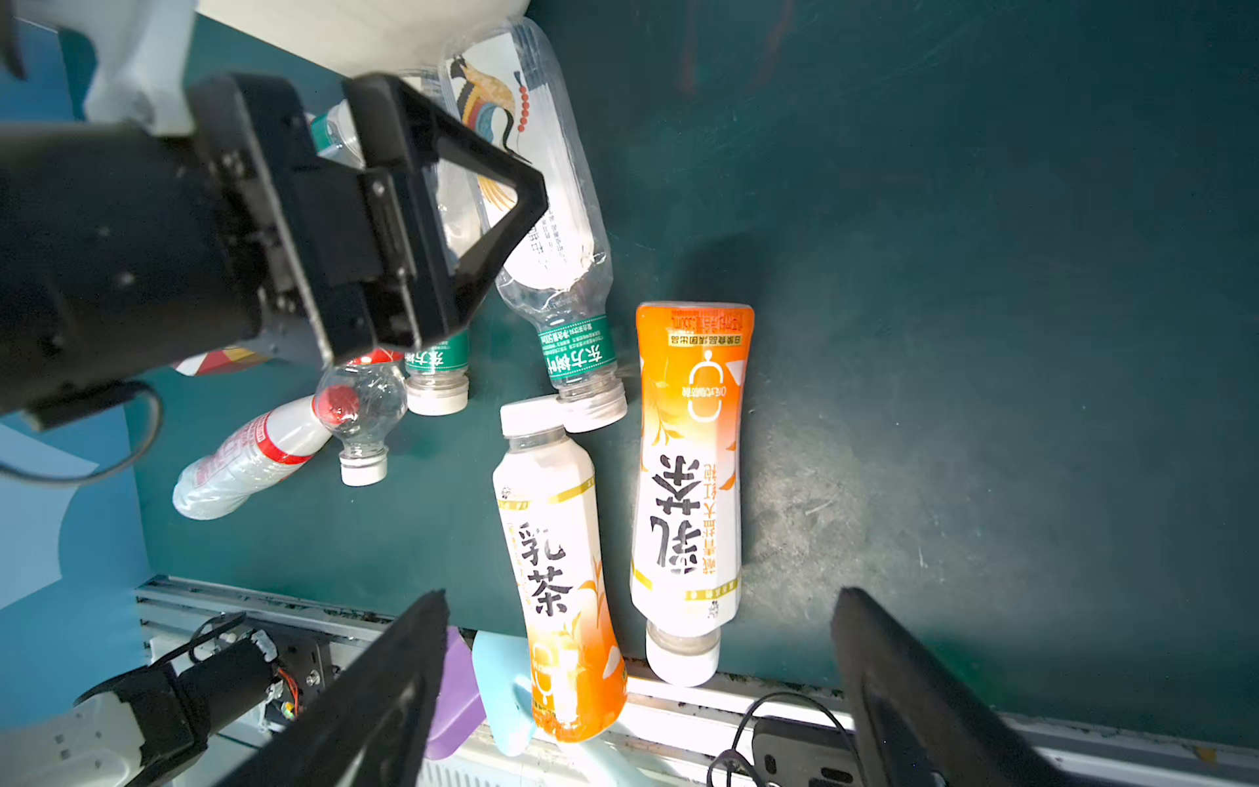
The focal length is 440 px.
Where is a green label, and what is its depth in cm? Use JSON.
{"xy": [579, 351], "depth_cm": 24.7}
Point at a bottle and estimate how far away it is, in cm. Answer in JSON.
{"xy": [544, 477], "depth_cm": 25.3}
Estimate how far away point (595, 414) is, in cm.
25.1
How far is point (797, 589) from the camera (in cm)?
24.9
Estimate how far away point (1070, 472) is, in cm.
19.6
